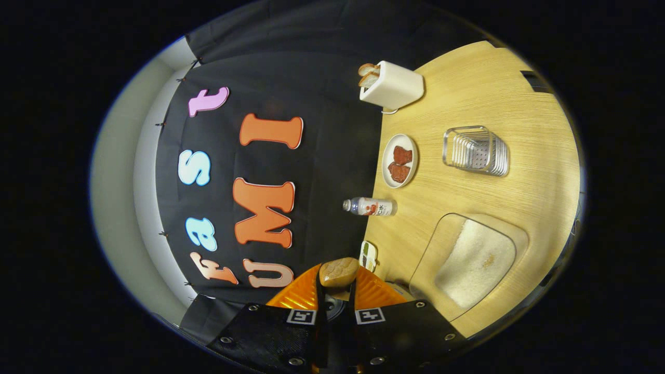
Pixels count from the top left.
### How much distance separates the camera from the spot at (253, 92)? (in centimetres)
Roughly 62.8 cm from the viewpoint.

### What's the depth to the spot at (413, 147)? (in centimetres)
43.5 cm, roughly.

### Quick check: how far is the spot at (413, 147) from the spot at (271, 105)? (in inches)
I'd say 26.2 in.

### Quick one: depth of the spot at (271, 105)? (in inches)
26.1 in.

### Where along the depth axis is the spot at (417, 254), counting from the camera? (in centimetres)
Somewhere near 41.1 cm.

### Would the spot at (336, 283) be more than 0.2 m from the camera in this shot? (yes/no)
No.

